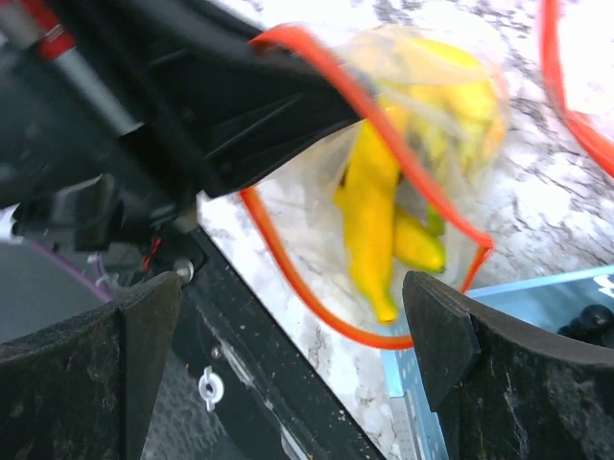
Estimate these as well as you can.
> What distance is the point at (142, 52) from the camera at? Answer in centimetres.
11.8 centimetres
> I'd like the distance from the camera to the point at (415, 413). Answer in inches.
11.0 inches
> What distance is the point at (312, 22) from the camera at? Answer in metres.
0.398 metres
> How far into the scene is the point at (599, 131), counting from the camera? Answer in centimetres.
27.7 centimetres
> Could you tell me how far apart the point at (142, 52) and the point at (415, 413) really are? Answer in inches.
11.2 inches
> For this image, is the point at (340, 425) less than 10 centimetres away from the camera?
no
